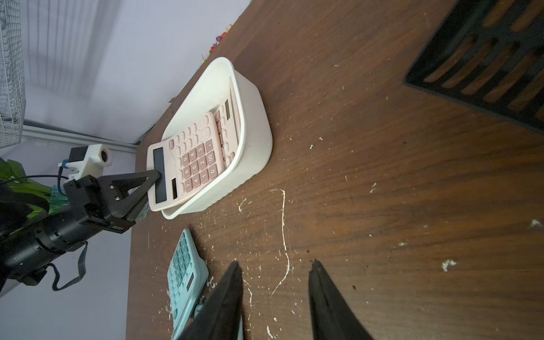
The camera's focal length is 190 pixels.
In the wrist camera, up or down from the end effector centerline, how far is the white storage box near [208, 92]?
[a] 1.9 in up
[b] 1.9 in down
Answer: a
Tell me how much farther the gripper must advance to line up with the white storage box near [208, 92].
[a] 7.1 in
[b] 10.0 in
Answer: b
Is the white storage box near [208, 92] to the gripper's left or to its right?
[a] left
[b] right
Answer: a
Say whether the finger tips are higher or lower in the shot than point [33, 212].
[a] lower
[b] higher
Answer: a
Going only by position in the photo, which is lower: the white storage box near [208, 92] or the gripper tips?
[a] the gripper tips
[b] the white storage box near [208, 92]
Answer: a
